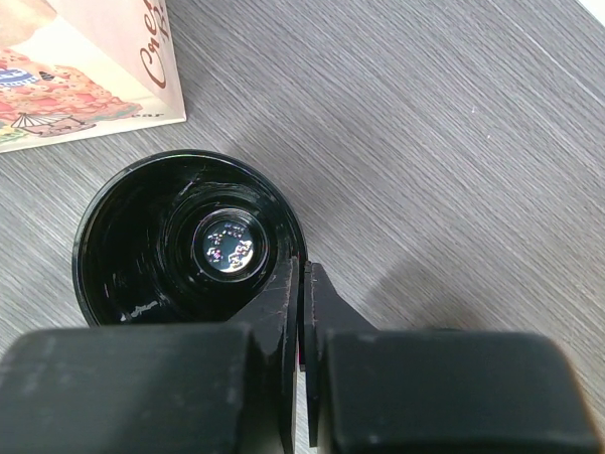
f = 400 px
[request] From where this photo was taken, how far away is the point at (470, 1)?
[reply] It's roughly 0.271 m from the lens.
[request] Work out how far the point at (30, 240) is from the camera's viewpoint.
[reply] It's roughly 0.279 m from the lens.
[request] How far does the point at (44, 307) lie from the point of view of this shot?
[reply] 0.281 m, roughly.
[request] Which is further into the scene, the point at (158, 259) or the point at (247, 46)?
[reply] I'd go with the point at (247, 46).
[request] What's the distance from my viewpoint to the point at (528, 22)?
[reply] About 0.272 m.
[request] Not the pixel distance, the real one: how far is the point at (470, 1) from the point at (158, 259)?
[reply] Estimated: 0.268 m.
